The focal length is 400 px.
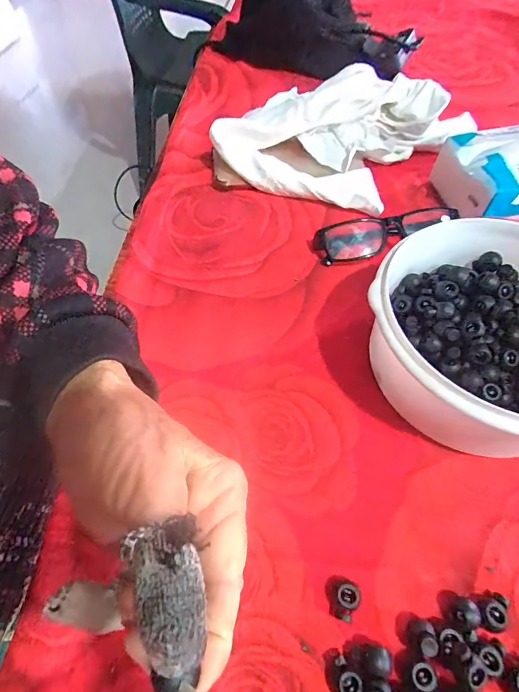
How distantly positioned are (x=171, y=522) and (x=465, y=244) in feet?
0.935

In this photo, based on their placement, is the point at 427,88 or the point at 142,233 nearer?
the point at 142,233

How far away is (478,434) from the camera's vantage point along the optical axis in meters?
0.239

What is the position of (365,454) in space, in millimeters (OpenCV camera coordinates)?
(72, 74, 273)

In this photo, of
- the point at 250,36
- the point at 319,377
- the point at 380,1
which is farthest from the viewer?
the point at 380,1

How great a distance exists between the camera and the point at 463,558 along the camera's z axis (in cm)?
23.6

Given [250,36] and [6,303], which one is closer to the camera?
[6,303]

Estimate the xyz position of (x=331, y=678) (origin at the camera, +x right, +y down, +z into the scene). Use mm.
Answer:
(37, 170, 205)

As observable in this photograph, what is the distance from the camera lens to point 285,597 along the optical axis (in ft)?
0.737

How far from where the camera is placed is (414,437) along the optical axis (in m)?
0.279

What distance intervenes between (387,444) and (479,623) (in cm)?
10.5

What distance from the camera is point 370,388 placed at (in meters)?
0.299

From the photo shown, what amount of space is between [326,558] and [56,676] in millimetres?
148

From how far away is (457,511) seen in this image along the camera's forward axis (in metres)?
0.250

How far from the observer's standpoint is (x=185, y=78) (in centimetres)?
87.9

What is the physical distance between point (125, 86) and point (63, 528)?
255.8 centimetres

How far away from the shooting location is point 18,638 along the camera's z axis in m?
0.202

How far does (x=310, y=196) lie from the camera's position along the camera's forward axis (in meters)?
0.411

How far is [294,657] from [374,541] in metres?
0.075

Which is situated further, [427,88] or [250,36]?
[250,36]

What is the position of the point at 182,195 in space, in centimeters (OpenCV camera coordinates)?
(-7.7, -15.2, 40.6)

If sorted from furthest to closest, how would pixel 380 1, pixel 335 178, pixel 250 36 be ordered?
1. pixel 380 1
2. pixel 250 36
3. pixel 335 178

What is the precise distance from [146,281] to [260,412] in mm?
153
